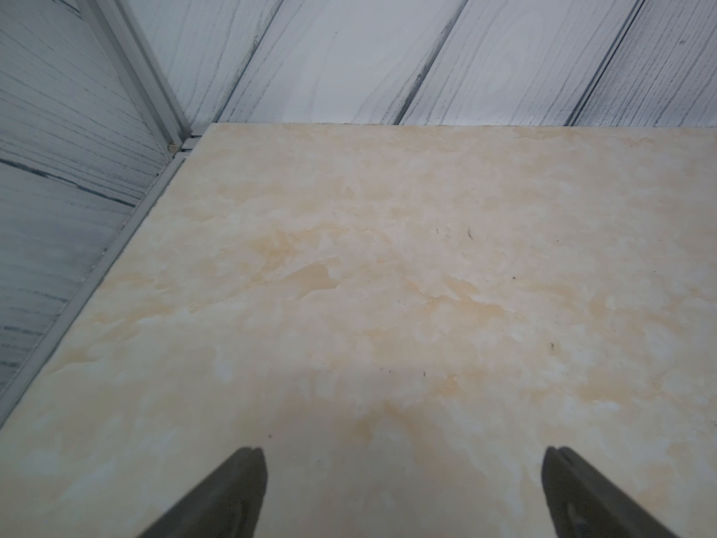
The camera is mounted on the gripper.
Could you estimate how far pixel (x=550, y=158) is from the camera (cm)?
31.0 centimeters
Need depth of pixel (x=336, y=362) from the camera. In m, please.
0.186 meters
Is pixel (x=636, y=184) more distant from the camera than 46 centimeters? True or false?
false
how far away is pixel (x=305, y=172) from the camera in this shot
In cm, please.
31.3 centimeters
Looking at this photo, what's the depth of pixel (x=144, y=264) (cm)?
25.1 centimeters
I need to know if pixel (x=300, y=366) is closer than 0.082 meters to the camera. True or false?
false
